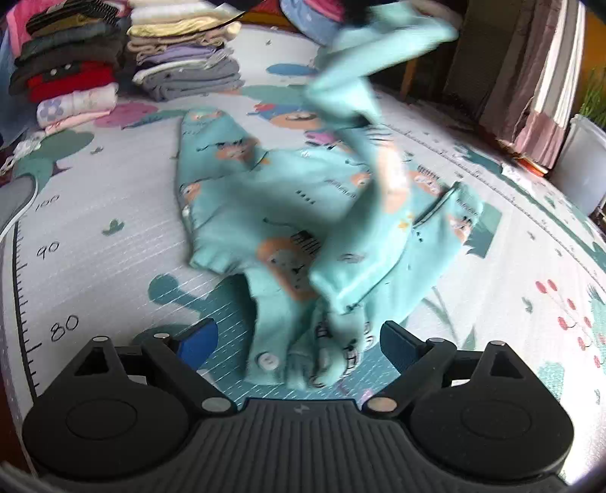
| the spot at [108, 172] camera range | 30.0 centimetres |
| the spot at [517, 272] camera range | 30.5 centimetres |
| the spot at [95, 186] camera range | 27.6 centimetres |
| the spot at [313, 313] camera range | 19.5 centimetres |
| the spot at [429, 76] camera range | 103.0 centimetres |
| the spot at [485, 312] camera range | 24.4 centimetres |
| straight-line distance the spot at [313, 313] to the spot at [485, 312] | 19.4 centimetres |
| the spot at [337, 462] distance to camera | 4.0 centimetres |
